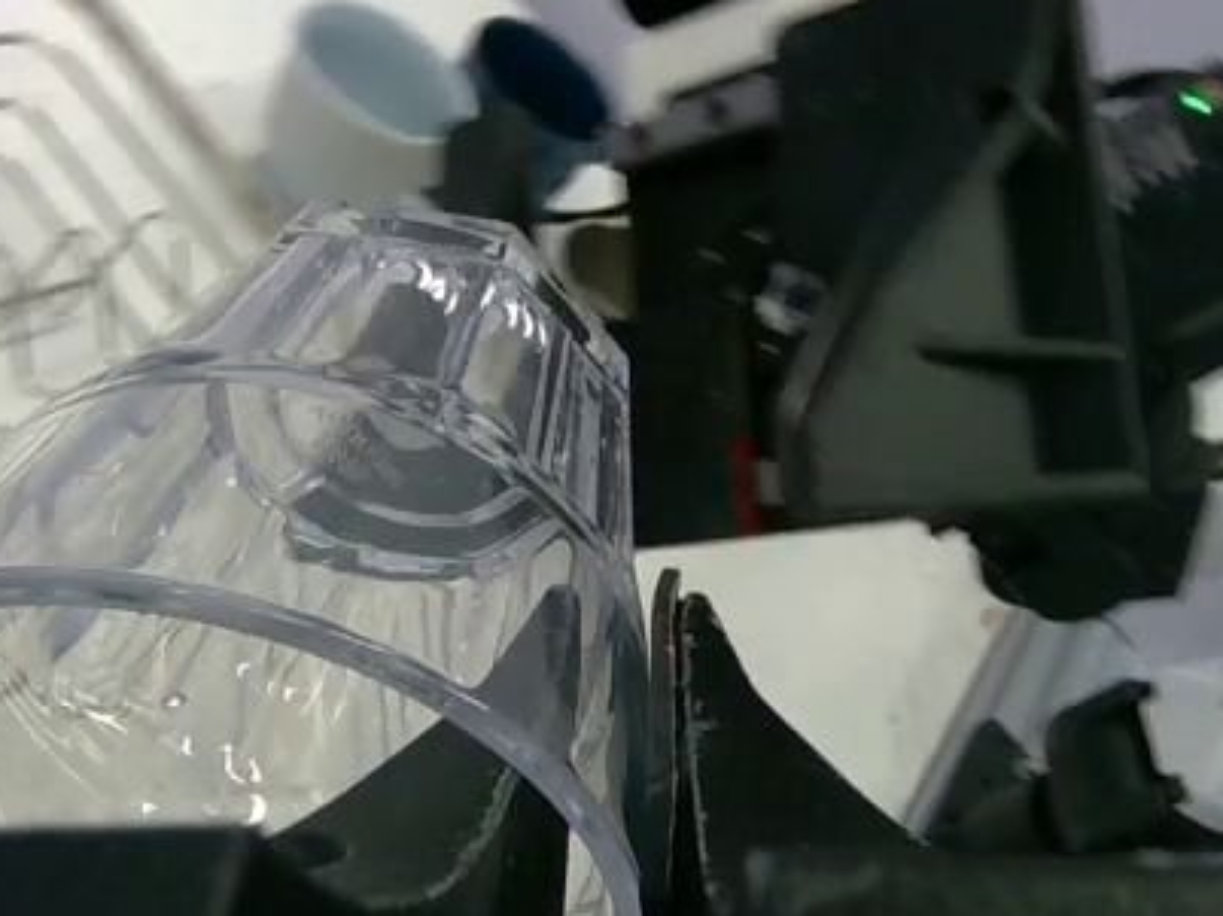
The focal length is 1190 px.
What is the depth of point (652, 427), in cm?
24.8
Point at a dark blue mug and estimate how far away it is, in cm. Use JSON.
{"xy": [518, 65], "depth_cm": 64.9}
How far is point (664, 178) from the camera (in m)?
0.26
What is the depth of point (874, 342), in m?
0.16
